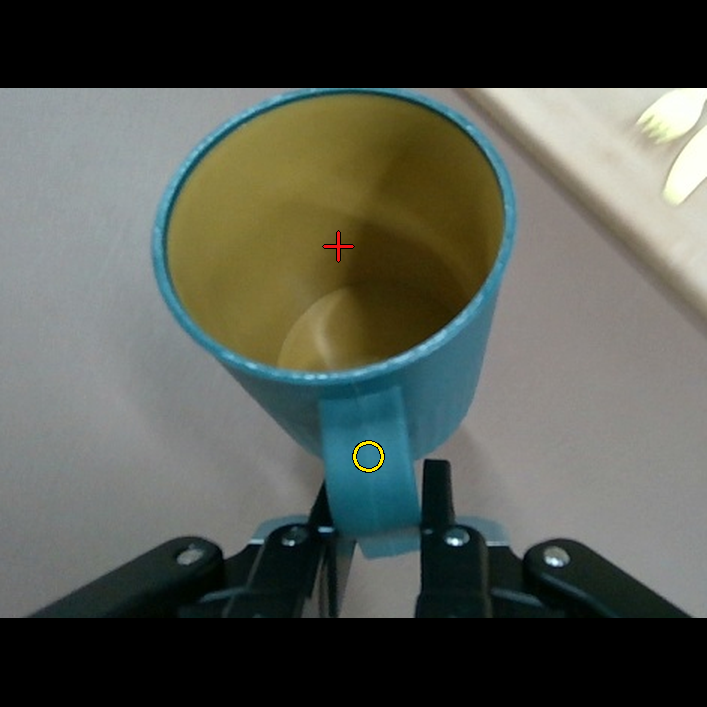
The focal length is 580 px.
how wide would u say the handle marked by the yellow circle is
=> 1.8 centimeters
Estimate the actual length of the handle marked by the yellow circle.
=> 2.9 centimeters
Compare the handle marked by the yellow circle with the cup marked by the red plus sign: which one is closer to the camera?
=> the handle
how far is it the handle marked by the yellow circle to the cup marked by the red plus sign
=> 10.0 centimeters
